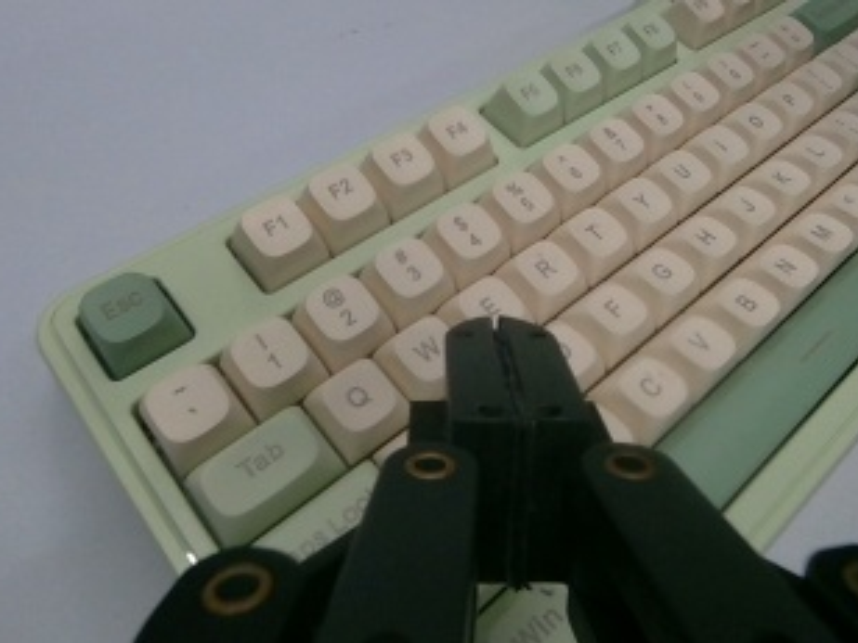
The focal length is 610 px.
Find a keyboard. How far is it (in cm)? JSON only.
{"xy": [720, 193], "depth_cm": 17.7}
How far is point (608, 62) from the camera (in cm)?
18.7
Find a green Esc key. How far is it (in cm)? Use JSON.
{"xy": [135, 327], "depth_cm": 12.7}
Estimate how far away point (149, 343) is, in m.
0.13
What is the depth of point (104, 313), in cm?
12.7
